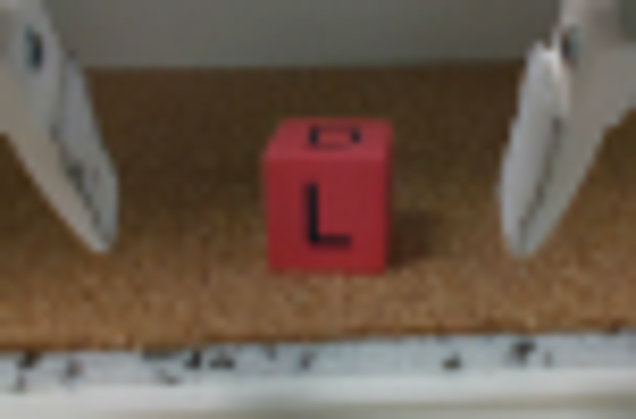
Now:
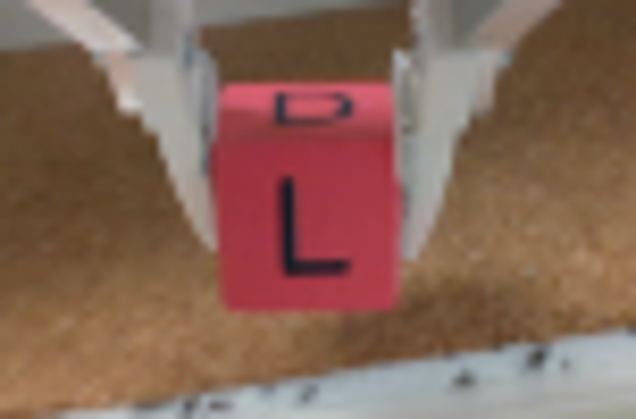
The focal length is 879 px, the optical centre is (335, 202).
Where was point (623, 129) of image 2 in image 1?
[624, 176]
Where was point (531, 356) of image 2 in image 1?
[516, 345]
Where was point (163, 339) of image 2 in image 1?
[178, 298]
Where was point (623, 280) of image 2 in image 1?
[608, 290]
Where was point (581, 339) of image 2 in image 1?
[564, 334]
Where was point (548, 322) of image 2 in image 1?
[534, 316]
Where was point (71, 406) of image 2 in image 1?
[87, 345]
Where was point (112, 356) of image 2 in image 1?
[131, 307]
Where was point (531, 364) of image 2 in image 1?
[515, 354]
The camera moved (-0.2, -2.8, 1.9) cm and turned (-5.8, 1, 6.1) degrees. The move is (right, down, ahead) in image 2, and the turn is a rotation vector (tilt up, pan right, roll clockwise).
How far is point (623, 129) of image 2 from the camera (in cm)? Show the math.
In image 1: (624, 176)
Lens distortion: small
With the camera's turn undone = (624, 176) rotated by (5.8, -1, -6.1) degrees = (601, 57)
Parallax in y = 57 - 129 = -72 px
Pixels from centre = 57 - 202 = -145 px
Depth = (focal length · move down - pixels from centre · move ahead) / parallax = (879 · (-2.8) - (-145) · 1.9) / (-72) = (-2461.2 - (-275.5)) / (-72) = -2185.7 / (-72) = 30.4 cm
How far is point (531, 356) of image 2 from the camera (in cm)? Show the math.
In image 1: (516, 345)
Lens distortion: small
With the camera's turn undone = (516, 345) rotated by (5.8, -1, -6.1) degrees = (508, 236)
Parallax in y = 236 - 356 = -120 px
Pixels from centre = 236 - 202 = 34 px
Depth = (focal length · move down - pixels from centre · move ahead) / parallax = (879 · (-2.8) - 34 · 1.9) / (-120) = (-2461.2 - 64.6) / (-120) = -2525.8 / (-120) = 21.0 cm
